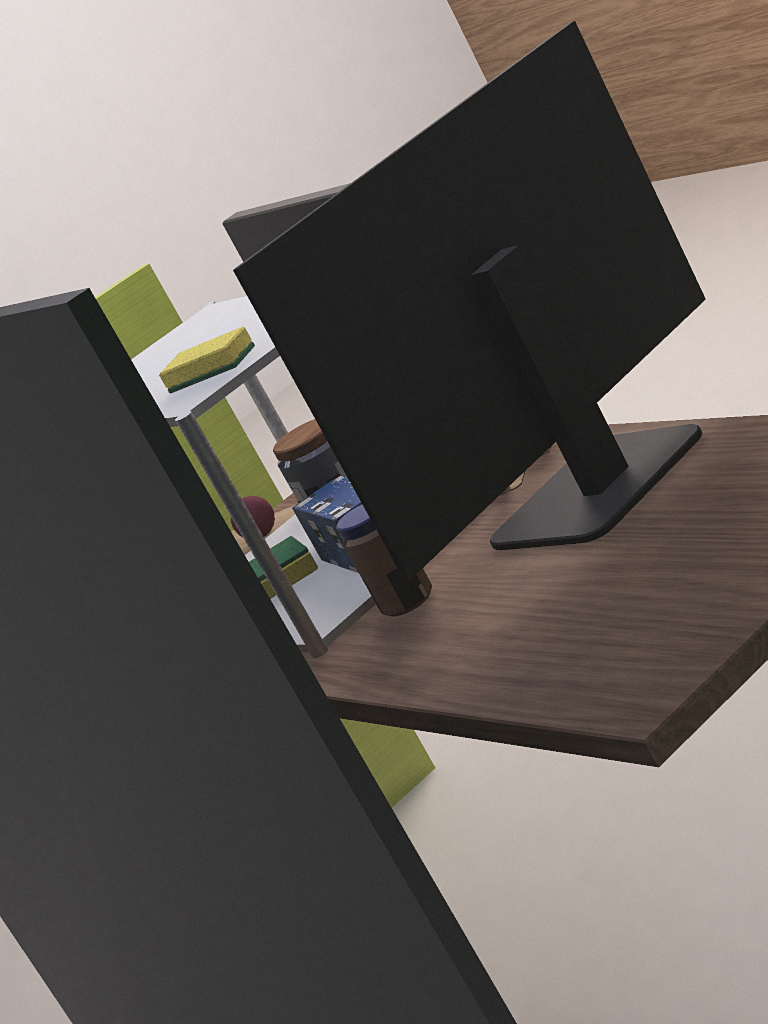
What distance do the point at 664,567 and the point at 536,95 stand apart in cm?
55.7

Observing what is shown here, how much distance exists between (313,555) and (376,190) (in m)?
0.550

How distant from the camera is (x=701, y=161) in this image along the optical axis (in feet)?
18.515

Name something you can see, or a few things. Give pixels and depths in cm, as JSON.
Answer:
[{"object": "sponge", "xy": [207, 360], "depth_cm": 207.8}]

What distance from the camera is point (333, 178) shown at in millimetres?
5883

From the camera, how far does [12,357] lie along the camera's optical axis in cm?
140.8

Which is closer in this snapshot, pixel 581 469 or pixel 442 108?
pixel 581 469

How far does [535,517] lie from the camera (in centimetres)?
211.0

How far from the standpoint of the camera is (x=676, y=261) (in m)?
2.226

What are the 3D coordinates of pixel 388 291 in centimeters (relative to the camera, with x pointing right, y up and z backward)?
(0.4, 21.7, -194.0)

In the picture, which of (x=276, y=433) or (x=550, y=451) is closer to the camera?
(x=550, y=451)

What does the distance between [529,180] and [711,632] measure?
60.6cm

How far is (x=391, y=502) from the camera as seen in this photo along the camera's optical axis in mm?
1921

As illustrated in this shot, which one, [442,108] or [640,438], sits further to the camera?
[442,108]

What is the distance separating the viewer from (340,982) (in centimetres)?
167.3

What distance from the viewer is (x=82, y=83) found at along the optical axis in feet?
17.881

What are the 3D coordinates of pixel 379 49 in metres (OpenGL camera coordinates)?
(-0.014, 1.396, -5.958)

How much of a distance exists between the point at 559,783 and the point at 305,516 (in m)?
0.856
